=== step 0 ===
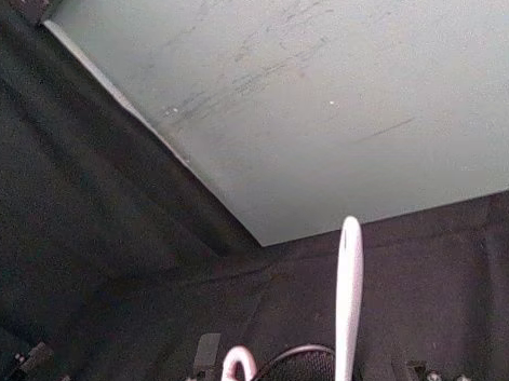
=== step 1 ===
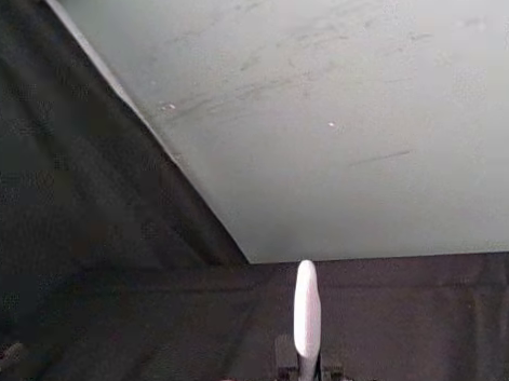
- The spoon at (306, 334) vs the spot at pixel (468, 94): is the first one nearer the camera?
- Yep
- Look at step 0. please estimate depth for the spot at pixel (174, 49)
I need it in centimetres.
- Estimated at 81.3 cm.
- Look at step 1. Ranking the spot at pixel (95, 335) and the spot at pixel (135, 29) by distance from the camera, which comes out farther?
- The spot at pixel (135, 29) is further.
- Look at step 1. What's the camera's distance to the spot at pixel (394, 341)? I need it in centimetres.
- Close to 37.9 cm.
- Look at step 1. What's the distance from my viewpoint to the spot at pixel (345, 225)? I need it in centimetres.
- The spot at pixel (345, 225) sits about 90.8 cm away.
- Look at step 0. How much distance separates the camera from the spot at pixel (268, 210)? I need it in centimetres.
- The depth is 102.4 cm.
